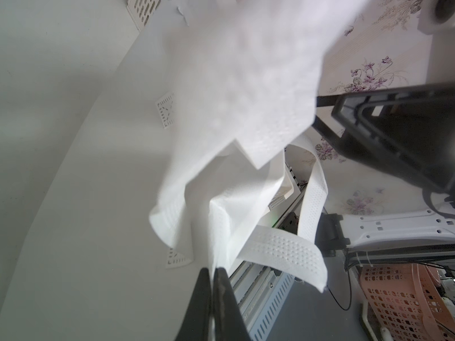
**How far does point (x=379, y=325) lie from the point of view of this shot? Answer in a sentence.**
From the viewpoint of this photo, point (x=379, y=325) is 27.8 inches away.

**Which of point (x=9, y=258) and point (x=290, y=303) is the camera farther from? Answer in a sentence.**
Between point (x=290, y=303) and point (x=9, y=258), the one that lies farther from the camera is point (x=290, y=303).

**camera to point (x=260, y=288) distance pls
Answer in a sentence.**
Along the camera's viewing axis, point (x=260, y=288) is 16.8 inches out.

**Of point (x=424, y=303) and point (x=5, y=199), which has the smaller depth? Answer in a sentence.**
Point (x=424, y=303) and point (x=5, y=199) differ in depth, and the closer of them is point (x=5, y=199).

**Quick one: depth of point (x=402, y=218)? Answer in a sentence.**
The camera depth at point (x=402, y=218) is 15.4 inches.

